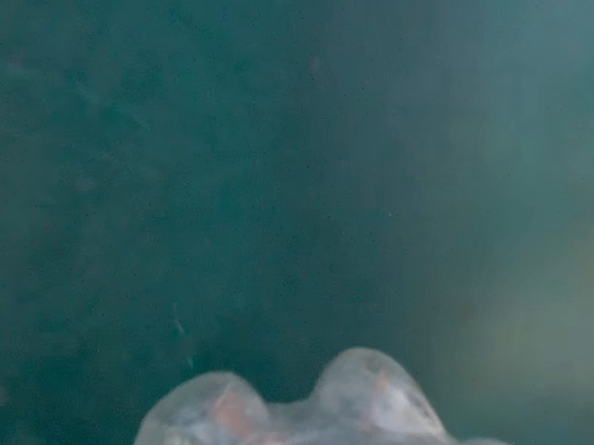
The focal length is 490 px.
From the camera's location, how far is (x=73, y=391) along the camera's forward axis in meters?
0.083

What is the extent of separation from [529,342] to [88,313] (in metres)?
0.106

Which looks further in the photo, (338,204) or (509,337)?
(509,337)

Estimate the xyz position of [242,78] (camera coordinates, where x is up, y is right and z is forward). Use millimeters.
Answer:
(22, -9, 90)

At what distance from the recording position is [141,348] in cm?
8.7

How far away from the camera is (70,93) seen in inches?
3.17

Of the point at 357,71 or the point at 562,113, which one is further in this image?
the point at 562,113

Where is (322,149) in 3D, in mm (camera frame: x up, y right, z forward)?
(12, 5, 97)

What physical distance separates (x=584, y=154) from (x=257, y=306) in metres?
0.090

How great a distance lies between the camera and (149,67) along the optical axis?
84 millimetres

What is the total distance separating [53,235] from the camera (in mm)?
81

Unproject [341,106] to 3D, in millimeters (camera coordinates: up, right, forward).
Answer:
(19, 9, 97)

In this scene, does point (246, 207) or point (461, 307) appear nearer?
point (246, 207)

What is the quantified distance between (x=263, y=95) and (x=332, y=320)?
4.3 cm

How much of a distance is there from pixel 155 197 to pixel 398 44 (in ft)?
0.177

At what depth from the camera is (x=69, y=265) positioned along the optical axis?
3.22 inches

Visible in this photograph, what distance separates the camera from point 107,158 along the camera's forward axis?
0.083m

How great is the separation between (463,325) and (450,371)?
0.036 ft

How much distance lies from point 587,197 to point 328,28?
8.0 centimetres

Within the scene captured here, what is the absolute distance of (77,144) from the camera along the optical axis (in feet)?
0.266

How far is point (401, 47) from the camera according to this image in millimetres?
101
